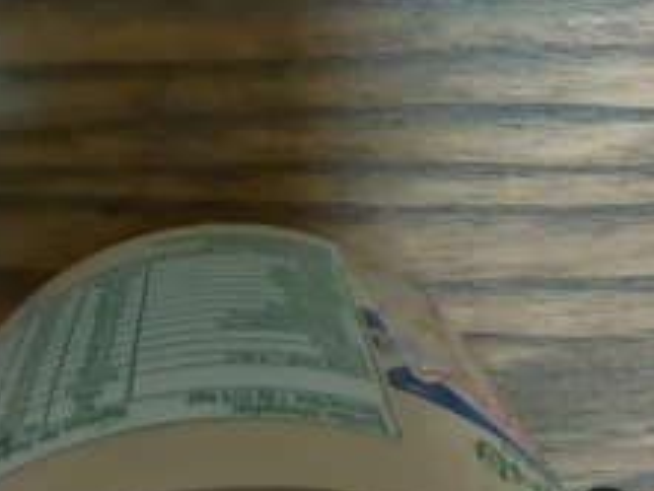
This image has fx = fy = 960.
(1) How far off is the spot at pixel (x=324, y=385) from whoever took this picture? [inches]
Solution: about 3.1 in
(2) Work out how far the spot at pixel (x=575, y=199) is from the camera's viewpoint. [inches]
Solution: about 4.7 in
(3) Where along the depth axis is the spot at pixel (x=261, y=93), counting from the camera? [inches]
Solution: about 4.4 in
